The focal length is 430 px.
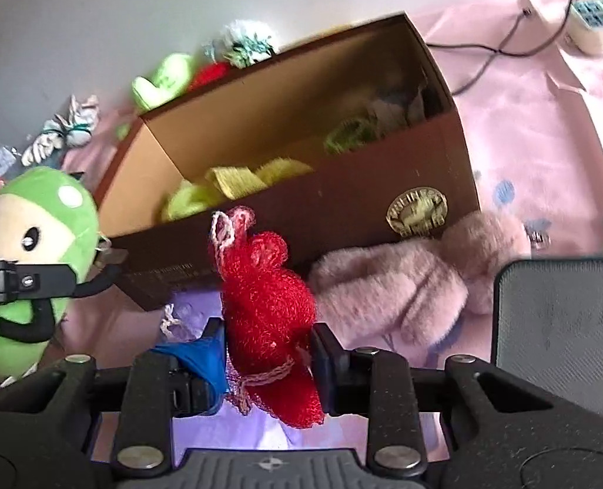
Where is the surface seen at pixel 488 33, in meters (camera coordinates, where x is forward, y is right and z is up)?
(0.496, 0.252, 0.274)

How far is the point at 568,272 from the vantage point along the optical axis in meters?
0.15

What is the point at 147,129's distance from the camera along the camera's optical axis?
47.7 cm

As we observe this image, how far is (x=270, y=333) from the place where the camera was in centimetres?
13.1

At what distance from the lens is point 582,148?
320 mm

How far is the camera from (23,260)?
0.20 meters

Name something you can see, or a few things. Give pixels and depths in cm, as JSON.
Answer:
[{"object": "pink bedsheet", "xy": [567, 147], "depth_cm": 33.0}]

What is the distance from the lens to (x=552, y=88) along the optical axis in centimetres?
38.1

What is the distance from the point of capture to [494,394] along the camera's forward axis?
79 mm

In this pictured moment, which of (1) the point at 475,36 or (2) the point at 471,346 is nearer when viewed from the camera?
(2) the point at 471,346

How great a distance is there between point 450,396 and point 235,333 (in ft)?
0.23

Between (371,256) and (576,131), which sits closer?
(371,256)

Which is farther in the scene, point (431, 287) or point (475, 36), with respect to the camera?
point (475, 36)

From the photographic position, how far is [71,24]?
0.70 m

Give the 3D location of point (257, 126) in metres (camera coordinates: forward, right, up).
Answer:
(0.480, -0.049, 0.133)

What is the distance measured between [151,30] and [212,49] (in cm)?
15.3

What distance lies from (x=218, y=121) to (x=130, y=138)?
102 millimetres

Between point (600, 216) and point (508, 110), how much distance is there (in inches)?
6.38
